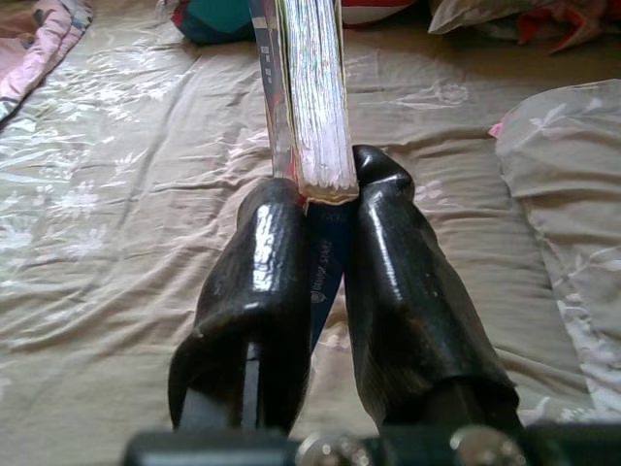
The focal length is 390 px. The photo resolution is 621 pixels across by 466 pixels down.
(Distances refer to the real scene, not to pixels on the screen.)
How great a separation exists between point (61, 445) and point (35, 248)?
0.984 ft

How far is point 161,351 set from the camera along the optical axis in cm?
43.0

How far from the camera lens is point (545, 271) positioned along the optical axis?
1.491ft

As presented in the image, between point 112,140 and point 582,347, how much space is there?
778 millimetres

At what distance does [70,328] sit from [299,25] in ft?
1.609

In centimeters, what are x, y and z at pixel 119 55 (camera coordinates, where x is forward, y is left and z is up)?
(96.2, 46.9, 43.6)

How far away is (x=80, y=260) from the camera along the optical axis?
53.0 centimetres

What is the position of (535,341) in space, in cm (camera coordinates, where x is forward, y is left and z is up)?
(39.7, -23.7, -11.5)

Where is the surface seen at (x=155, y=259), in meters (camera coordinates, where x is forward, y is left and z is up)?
(0.520, 0.204, -0.040)

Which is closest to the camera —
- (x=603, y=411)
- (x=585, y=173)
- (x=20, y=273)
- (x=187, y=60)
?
(x=603, y=411)

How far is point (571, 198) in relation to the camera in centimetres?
41.7

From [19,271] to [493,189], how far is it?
670 mm

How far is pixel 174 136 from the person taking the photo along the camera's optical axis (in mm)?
715

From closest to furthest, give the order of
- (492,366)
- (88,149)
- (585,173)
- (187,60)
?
(492,366) < (585,173) < (88,149) < (187,60)

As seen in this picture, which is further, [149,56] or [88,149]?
[149,56]

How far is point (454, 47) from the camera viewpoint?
824 mm

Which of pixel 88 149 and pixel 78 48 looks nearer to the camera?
pixel 88 149

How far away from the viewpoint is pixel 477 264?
1.555 feet

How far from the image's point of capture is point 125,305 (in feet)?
1.550

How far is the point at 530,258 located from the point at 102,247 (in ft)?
1.864

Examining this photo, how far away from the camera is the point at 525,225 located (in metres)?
0.503

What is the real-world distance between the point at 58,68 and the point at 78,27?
7.40 inches

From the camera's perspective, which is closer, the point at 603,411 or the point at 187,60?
the point at 603,411
